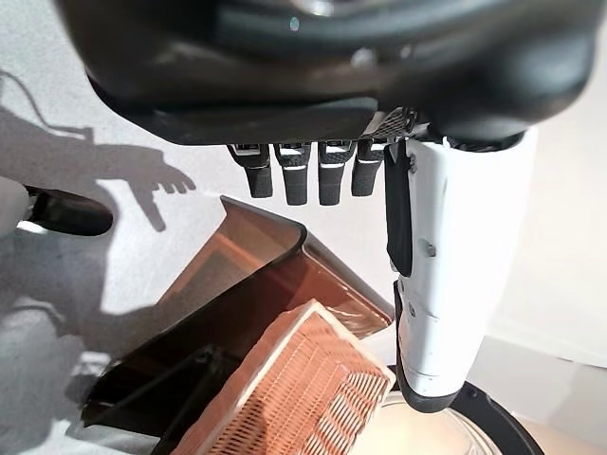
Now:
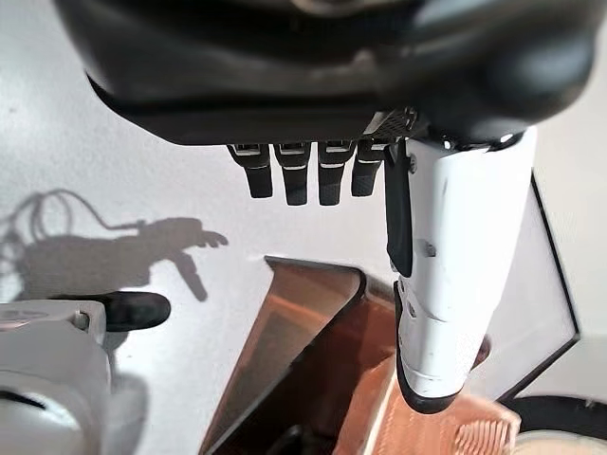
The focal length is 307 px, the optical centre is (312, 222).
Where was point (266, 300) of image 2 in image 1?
[212, 238]
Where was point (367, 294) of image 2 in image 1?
[304, 249]
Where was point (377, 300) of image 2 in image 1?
[313, 258]
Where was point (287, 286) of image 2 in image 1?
[236, 229]
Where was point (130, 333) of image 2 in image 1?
[65, 235]
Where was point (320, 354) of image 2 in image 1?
[249, 292]
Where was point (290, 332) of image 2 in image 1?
[228, 271]
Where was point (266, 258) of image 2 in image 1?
[221, 197]
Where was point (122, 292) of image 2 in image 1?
[64, 192]
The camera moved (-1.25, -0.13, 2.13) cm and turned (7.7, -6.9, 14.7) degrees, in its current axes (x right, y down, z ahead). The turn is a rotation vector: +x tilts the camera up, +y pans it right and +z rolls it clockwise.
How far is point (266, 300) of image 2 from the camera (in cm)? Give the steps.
In image 1: (212, 238)
Lens distortion: small
Corrected for the turn = (212, 238) rotated by (-7.7, 6.9, -14.7) degrees = (262, 299)
Shift in x = 262 - 266 = -4 px, too small to triangulate
Depth by eye ≈ 63.8 cm
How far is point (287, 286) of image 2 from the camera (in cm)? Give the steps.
In image 1: (236, 229)
Lens distortion: small
Corrected for the turn = (236, 229) rotated by (-7.7, 6.9, -14.7) degrees = (283, 284)
Shift in x = 283 - 287 = -4 px, too small to triangulate
Depth by eye ≈ 66.9 cm
